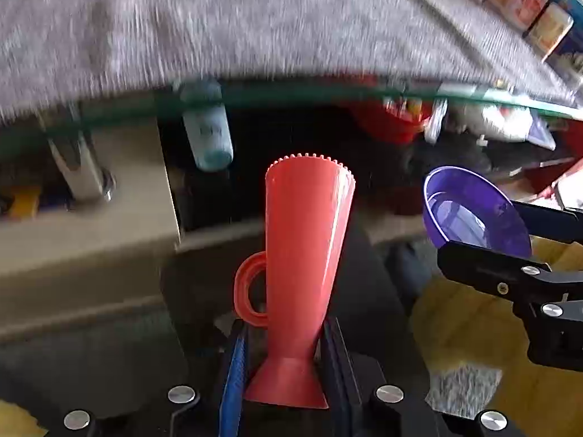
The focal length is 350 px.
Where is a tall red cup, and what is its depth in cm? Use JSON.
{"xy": [303, 263], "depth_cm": 11.6}
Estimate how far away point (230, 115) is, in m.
0.372
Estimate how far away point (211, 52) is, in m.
0.162
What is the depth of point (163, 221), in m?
0.292
